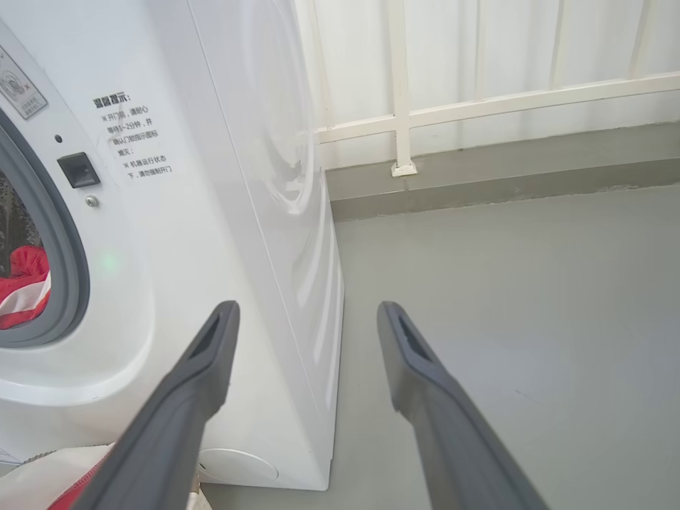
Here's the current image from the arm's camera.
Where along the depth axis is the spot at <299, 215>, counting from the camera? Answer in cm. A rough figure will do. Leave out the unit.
39

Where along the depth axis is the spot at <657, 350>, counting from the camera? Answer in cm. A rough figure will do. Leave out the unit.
54

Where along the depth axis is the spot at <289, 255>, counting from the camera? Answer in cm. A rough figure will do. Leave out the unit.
33

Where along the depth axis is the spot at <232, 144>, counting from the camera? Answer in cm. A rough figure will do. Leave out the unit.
22

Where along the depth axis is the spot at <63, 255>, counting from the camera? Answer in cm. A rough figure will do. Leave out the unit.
24

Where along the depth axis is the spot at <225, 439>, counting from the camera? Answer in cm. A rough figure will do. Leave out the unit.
34

